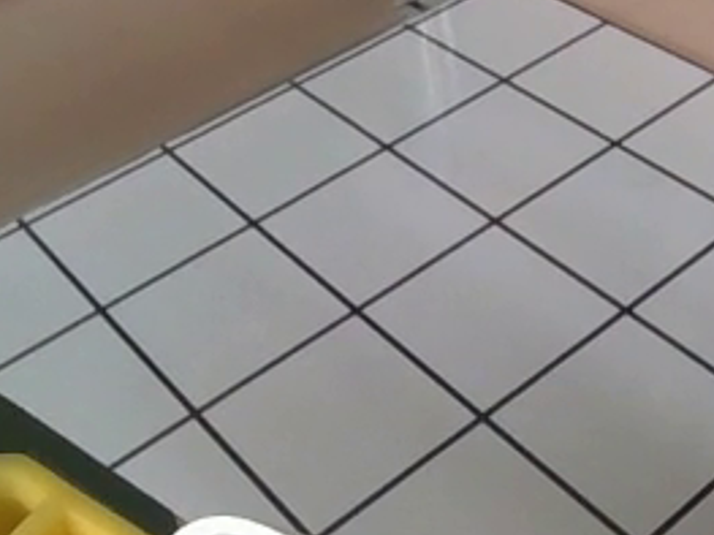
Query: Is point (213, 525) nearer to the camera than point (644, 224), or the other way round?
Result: Point (213, 525)
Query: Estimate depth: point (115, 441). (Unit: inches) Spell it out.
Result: Twenty-one inches
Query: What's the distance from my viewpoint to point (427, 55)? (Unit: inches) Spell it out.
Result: Twenty-nine inches
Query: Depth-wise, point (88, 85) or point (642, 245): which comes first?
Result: Point (642, 245)
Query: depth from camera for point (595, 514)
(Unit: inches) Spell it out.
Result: Eighteen inches
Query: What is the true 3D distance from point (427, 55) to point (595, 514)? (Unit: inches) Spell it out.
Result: Fifteen inches
